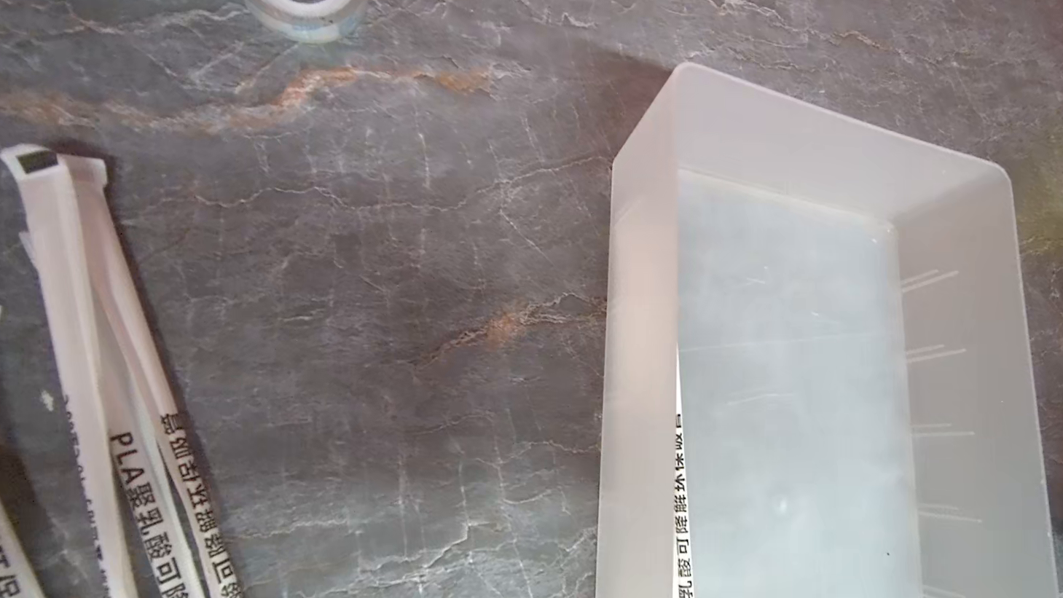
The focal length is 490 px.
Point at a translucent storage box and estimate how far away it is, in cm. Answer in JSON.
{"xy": [814, 261], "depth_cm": 24.8}
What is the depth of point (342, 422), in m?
0.173
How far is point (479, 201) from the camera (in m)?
0.202
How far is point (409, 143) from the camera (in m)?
0.197
